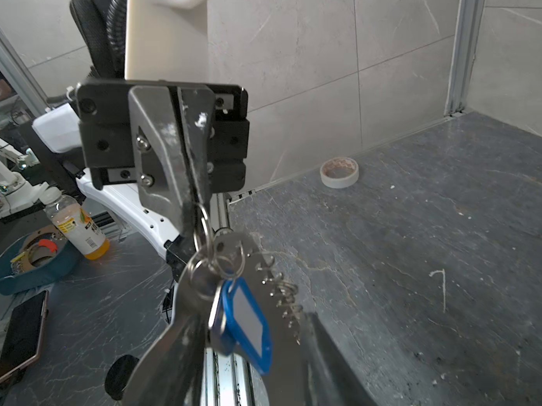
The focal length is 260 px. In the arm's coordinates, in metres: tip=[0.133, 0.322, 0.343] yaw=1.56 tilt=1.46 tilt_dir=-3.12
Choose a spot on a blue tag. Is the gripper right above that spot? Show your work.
Blue tag: at (244, 315)
Going straight down, the gripper lands at: (254, 333)
Error right in the picture ≈ -0.002 m
Error up in the picture ≈ 0.003 m
Picture right, in the arm's axes = (cos(yaw), sin(yaw)) = (cos(1.56), sin(1.56)) = (0.011, 1.000)
Picture up, in the arm's axes = (-sin(yaw), cos(yaw)) = (-1.000, 0.011)
Move = error right × picture right + error up × picture up = -0.002 × (0.011, 1.000) + 0.003 × (-1.000, 0.011) = (-0.003, -0.002) m
Target = tip + move = (0.133, 0.322) + (-0.003, -0.002) = (0.130, 0.320) m
Length of the move = √((-0.003)² + (-0.002)²) = 0.004 m
Lined up (within 0.02 m)? 0.004 < 0.02, so yes
